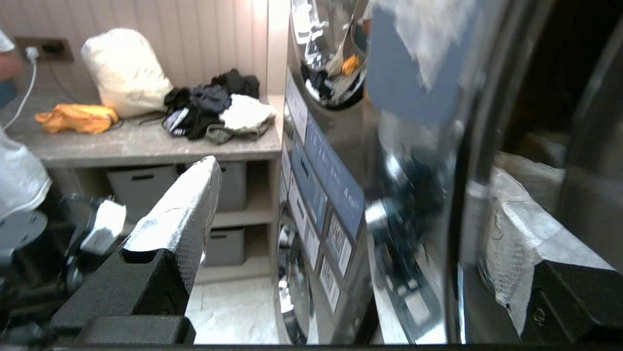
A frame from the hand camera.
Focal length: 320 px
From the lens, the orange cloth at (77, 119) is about 112 centimeters away.
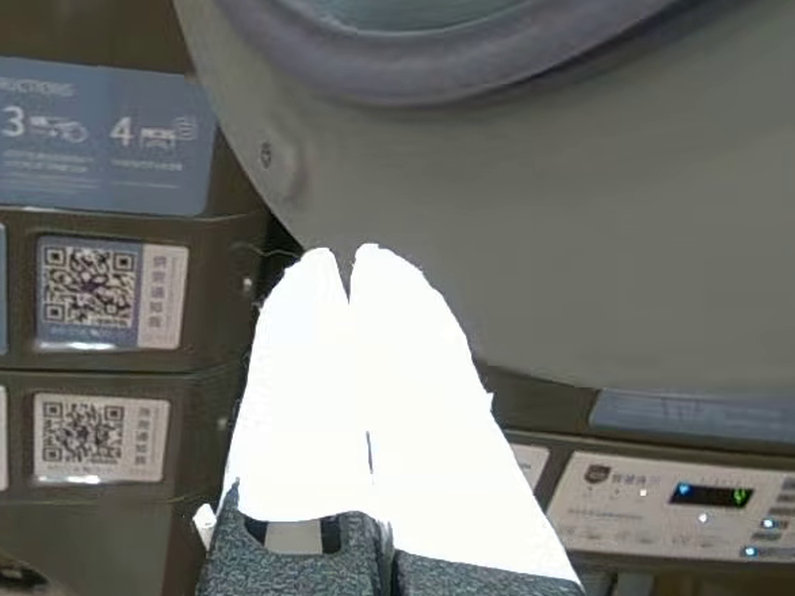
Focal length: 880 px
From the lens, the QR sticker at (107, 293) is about 61 centimeters away.
